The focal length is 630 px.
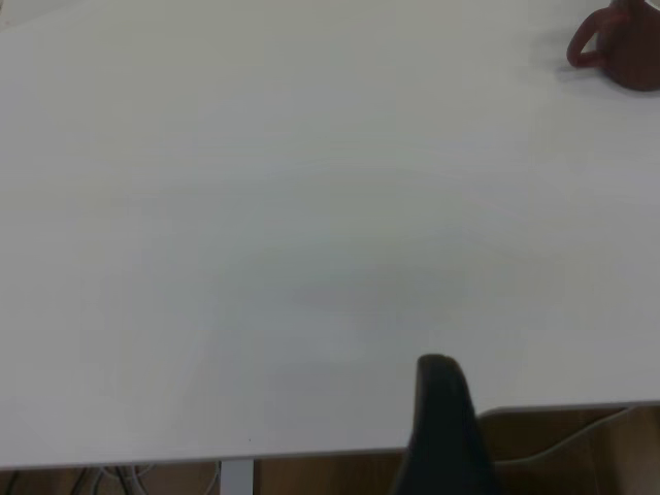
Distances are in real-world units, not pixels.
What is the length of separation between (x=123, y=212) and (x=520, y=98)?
36.9 cm

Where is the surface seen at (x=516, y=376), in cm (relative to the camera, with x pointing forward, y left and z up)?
(47.4, -13.4, -9.1)

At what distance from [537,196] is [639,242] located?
8.7 centimetres

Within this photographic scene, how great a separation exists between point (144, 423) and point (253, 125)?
0.276m

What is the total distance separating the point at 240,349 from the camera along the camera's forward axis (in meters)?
0.494

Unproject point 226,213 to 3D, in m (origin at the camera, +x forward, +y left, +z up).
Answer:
(0.545, 0.096, 0.035)

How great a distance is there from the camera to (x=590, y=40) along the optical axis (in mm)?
587

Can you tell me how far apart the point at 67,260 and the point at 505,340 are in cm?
36.4

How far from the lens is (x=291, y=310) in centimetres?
50.5

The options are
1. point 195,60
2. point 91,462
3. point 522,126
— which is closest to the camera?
point 91,462

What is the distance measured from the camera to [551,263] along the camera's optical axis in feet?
1.674

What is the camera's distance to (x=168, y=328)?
0.505 metres

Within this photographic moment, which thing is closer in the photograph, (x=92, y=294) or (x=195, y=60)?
(x=92, y=294)

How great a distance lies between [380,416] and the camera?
1.535ft

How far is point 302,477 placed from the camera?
1.216m

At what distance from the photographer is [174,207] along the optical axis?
21.66 inches

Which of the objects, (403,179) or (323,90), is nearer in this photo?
(403,179)

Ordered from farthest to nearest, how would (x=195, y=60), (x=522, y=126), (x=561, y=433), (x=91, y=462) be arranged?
1. (x=561, y=433)
2. (x=195, y=60)
3. (x=522, y=126)
4. (x=91, y=462)

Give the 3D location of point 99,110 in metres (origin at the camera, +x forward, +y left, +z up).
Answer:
(0.598, 0.223, 0.136)

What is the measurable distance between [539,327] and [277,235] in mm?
223

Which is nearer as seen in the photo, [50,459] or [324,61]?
[50,459]

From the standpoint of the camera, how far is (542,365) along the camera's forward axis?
47.7 centimetres

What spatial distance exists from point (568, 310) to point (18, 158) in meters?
0.495
